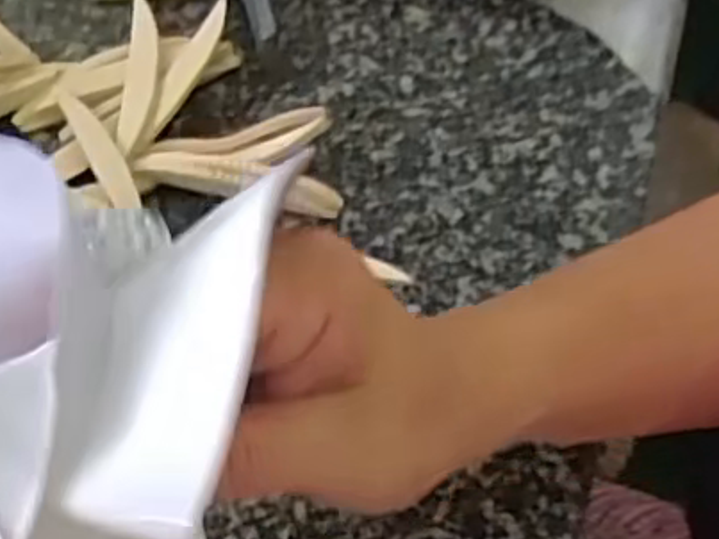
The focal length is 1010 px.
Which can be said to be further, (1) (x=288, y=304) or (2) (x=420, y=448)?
(2) (x=420, y=448)

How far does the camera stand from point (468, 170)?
1.344 ft

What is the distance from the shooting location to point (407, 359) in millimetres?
222

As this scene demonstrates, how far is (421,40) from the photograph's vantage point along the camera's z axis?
44.8 cm

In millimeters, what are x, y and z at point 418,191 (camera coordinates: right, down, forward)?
(21, -29, 400)

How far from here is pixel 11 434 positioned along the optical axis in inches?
6.11

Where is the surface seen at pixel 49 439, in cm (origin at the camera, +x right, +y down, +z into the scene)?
(-5.0, 2.7, 15.6)

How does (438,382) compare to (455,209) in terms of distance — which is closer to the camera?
(438,382)

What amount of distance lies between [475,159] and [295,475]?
0.224 metres

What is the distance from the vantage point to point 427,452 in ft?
0.747

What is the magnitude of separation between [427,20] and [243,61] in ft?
0.271

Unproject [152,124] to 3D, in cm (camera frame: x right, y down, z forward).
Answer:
(-8.1, -5.7, 39.0)

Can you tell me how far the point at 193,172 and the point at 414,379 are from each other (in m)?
0.180

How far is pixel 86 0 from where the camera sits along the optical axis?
0.442 metres

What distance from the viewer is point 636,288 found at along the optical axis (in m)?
0.289

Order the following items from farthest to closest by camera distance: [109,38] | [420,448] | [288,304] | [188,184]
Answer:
[109,38]
[188,184]
[420,448]
[288,304]

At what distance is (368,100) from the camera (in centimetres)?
42.4

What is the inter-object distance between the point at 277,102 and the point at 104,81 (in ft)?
0.232

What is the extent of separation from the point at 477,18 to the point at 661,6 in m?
0.099

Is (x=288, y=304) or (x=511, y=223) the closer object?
(x=288, y=304)

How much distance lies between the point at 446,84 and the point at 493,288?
9.9 centimetres

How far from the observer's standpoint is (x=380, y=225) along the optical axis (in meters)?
0.388

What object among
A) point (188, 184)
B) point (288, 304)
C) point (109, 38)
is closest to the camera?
point (288, 304)
